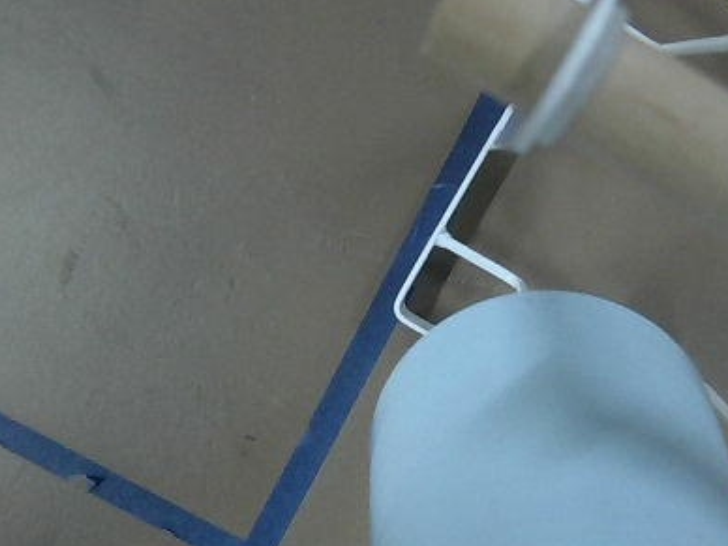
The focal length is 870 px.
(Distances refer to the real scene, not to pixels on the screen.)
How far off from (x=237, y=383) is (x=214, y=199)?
0.058 meters

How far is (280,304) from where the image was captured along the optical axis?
0.902ft

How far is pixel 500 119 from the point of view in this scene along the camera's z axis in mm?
259

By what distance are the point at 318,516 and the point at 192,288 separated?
0.083m

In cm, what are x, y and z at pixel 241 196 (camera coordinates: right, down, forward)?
(-3.7, -2.4, 27.2)

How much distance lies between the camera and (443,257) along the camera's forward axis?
0.266m

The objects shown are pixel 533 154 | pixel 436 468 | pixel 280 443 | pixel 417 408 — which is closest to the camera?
pixel 436 468

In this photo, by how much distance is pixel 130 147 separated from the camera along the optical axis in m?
0.275

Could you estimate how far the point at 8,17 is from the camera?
27.5 cm

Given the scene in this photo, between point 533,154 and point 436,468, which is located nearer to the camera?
point 436,468

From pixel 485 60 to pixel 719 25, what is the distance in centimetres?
18.9

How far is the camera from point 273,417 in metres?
0.279

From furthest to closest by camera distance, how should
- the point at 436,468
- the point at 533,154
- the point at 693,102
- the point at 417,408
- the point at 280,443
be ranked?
the point at 280,443 → the point at 533,154 → the point at 417,408 → the point at 436,468 → the point at 693,102

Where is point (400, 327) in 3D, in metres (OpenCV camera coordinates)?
(0.011, 0.017, 0.271)

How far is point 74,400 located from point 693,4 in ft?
0.740

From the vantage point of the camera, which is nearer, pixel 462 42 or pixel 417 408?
pixel 462 42

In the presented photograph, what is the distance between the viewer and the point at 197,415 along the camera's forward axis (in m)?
0.283

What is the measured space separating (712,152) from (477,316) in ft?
0.302

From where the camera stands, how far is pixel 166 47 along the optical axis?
0.886ft

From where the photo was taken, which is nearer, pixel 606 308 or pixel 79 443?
pixel 606 308

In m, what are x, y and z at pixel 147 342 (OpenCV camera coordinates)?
(-0.068, 0.022, 0.282)

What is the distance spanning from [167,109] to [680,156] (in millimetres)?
210

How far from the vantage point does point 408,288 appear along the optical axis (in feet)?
0.881
